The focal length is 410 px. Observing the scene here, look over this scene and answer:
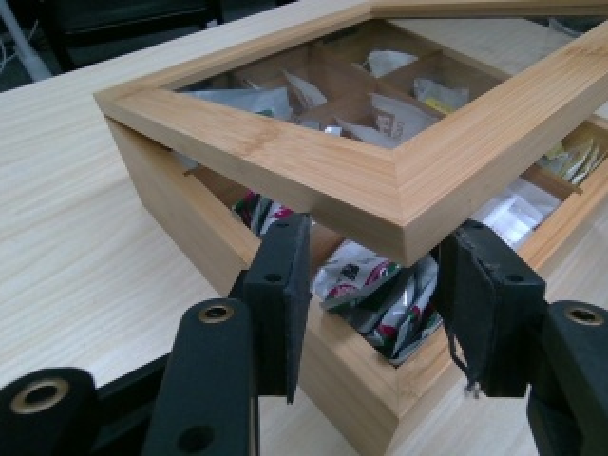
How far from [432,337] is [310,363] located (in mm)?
55

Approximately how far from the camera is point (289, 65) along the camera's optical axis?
0.299m

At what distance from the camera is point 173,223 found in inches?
9.82

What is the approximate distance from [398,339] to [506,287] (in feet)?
0.298

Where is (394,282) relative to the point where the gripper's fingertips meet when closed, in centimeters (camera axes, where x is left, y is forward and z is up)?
(-1.5, 4.7, -1.4)

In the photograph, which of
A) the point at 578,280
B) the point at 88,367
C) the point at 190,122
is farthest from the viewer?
the point at 578,280

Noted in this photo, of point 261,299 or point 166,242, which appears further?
point 166,242

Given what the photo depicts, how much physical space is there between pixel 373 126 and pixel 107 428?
230 millimetres

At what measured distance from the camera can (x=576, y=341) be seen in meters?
0.054

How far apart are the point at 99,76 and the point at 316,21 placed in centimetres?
24.2

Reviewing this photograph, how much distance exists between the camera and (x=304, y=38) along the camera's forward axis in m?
0.304

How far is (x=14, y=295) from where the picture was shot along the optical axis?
25.7 cm

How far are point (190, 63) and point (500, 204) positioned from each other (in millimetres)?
209

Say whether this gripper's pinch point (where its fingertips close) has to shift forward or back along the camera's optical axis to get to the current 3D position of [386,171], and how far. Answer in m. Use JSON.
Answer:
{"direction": "back", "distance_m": 0.023}

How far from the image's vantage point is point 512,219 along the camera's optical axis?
21.1 centimetres

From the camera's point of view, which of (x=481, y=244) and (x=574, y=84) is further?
(x=574, y=84)

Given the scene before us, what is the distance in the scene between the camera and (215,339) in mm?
63

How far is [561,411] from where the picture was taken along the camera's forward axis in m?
0.060

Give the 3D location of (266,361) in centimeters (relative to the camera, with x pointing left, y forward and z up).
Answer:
(0.7, 7.6, -2.4)

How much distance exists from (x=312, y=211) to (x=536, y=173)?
0.163 metres

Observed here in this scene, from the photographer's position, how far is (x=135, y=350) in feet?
0.754

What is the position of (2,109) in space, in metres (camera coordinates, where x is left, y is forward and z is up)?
(0.268, 0.394, 0.107)

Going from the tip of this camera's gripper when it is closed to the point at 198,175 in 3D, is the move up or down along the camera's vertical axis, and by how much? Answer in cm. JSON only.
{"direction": "up", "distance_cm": 3.5}

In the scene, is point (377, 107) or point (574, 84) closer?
point (574, 84)

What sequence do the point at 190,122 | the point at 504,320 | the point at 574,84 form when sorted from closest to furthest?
the point at 504,320 < the point at 574,84 < the point at 190,122

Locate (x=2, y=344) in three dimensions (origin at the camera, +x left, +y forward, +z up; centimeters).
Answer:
(16.1, 23.6, -6.3)

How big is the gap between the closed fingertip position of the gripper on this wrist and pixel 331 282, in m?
0.054
